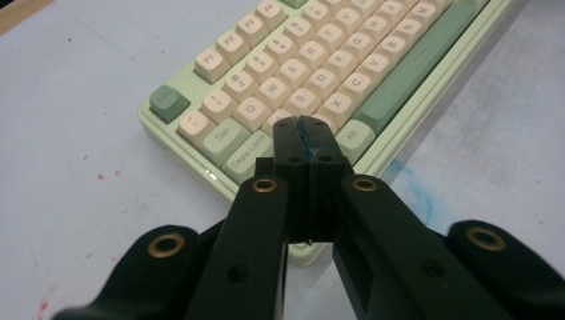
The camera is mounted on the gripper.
The spot at (247, 16) or the spot at (28, 119), which one's closer?
1: the spot at (247, 16)
2: the spot at (28, 119)
Answer:
1
I want to know how far the spot at (484, 240) is from the camera.
1: 10 cm
2: 6 cm
Answer:
2
Of the two, the spot at (341, 91) and the spot at (143, 140), which one is farther back?
1: the spot at (341, 91)
2: the spot at (143, 140)
Answer:
2
Looking at this photo, is the spot at (12, 111) or the spot at (384, 54) farther from where the picture was taken?
1: the spot at (384, 54)
2: the spot at (12, 111)
Answer:
2
Calculate the distance from the spot at (484, 240) to the spot at (247, 16).
1: 31 cm
2: 19 cm
3: 12 cm
4: 7 cm
Answer:
2
How far is the spot at (28, 119) from the spot at (12, 111) in cm? Roughly is fine.
Answer:
2 cm
